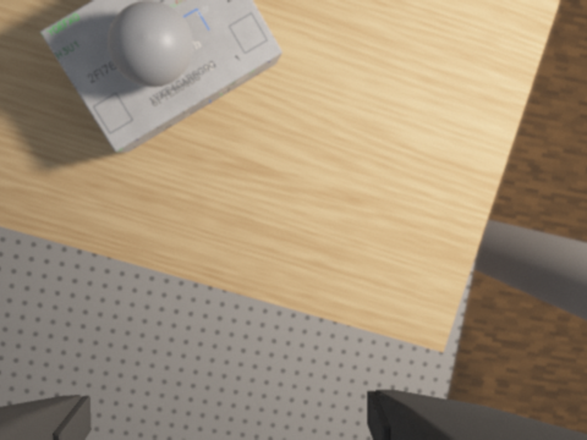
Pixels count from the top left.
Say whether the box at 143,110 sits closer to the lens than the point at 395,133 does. Yes.
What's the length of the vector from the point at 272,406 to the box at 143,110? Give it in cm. About 27.6cm.
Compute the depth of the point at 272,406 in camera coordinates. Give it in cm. About 56.0cm.
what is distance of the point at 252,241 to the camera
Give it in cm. About 54.4cm.
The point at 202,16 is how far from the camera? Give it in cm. About 46.2cm.
